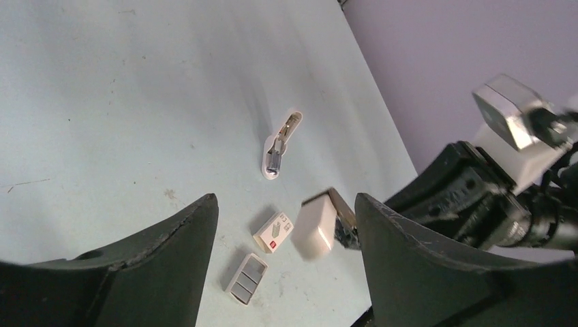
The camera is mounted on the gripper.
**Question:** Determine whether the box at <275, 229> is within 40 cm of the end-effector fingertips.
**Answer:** Yes.

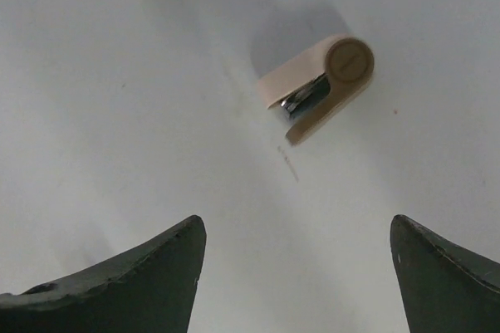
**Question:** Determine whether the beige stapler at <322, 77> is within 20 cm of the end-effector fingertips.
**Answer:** Yes.

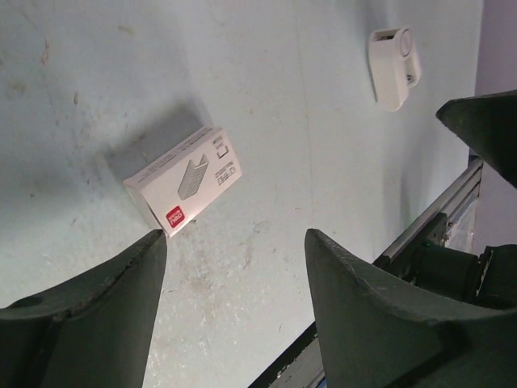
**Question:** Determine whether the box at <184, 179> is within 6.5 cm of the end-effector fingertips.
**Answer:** Yes.

